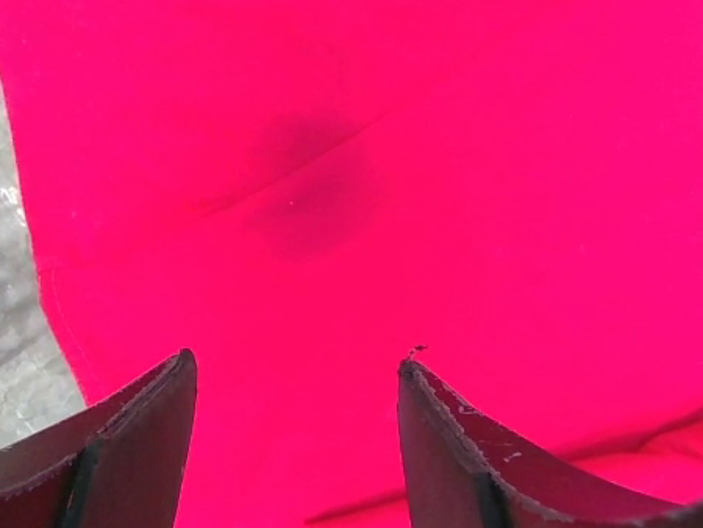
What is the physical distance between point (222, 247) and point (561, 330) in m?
0.142

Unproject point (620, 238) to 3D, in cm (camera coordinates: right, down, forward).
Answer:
(10.9, -1.0, 25.3)

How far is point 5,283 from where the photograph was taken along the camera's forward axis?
21.3cm

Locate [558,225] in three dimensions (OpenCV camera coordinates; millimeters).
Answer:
(81, -15, 246)

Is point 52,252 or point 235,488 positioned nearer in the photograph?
point 52,252

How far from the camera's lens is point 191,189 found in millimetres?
216

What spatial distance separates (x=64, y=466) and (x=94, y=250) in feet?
0.496

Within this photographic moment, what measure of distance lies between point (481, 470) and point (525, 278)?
0.581 ft

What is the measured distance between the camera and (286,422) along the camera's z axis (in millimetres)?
243

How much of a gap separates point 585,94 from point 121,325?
19.3 centimetres

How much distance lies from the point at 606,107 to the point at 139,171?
174 mm

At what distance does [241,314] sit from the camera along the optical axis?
229 mm

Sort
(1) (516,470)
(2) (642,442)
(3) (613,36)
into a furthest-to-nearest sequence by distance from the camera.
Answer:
(2) (642,442) → (3) (613,36) → (1) (516,470)

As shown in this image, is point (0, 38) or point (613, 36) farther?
point (613, 36)

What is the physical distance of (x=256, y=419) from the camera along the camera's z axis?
9.48 inches

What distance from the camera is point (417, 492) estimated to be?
0.386 feet

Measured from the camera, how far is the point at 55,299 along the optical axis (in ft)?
0.711

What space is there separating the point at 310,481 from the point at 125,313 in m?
0.103

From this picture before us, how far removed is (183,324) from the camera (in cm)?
22.6

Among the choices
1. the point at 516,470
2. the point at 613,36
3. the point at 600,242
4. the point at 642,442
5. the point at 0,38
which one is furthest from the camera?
the point at 642,442

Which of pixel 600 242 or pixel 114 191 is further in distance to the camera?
pixel 600 242

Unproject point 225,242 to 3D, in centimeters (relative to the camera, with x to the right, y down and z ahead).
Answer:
(-4.6, -0.8, 22.2)

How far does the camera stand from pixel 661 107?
242mm
